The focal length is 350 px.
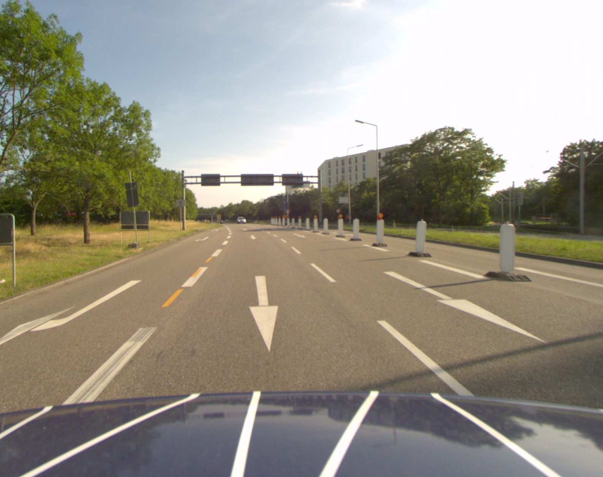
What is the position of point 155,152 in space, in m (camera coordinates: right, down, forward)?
(-9.29, -5.41, 20.60)

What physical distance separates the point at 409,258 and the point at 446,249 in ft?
11.5

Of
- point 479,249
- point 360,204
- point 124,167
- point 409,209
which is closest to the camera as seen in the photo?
point 479,249

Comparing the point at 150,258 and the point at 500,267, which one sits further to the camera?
the point at 150,258

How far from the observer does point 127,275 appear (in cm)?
1012

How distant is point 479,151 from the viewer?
42.3 m

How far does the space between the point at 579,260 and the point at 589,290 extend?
3.55 meters

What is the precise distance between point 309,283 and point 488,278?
4.16 metres

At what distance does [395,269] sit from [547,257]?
4659mm

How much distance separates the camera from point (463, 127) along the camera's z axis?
49332mm

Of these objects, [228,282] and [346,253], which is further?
[346,253]

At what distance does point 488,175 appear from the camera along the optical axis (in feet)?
153

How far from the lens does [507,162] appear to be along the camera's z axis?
41.1 m

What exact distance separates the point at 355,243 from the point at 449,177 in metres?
35.2

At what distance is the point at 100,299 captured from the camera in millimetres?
7094

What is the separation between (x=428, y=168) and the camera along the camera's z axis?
148 feet

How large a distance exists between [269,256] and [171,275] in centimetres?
481

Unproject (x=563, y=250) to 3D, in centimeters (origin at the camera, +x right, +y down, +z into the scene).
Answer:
(805, 34, 1211)

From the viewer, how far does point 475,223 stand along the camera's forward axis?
43.3 m

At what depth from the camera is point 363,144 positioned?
36797 mm

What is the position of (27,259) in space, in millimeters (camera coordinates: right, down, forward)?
(-11833, 942, 13616)

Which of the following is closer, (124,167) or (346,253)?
(346,253)

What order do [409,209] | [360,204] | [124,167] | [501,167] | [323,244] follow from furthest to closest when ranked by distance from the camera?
[360,204]
[409,209]
[501,167]
[124,167]
[323,244]
